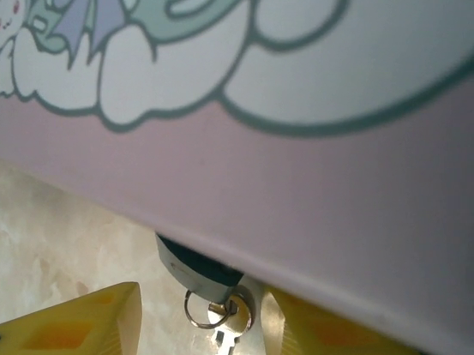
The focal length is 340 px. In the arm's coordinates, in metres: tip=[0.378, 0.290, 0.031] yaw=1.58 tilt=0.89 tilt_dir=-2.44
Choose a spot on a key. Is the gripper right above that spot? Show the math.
Key: at (224, 353)
Spot straight below the gripper: (237, 290)
Offset right in the image ≈ -0.006 m
Offset up in the image ≈ -0.020 m
Image right, in the arm's axes = (cos(yaw), sin(yaw)) = (cos(1.58), sin(1.58)) = (-0.009, 1.000)
Image up, in the arm's axes = (-sin(yaw), cos(yaw)) = (-1.000, -0.009)
Move = offset right × image right + offset up × image up = -0.006 × (-0.009, 1.000) + (-0.020) × (-1.000, -0.009) = (0.020, -0.006) m
New position = tip + move = (0.378, 0.290) + (0.020, -0.006) = (0.398, 0.284) m
Length of the move = √(0.020² + (-0.006)²) = 0.021 m
Lined up (within 0.02 m)? 0.021 ≥ 0.02, so no
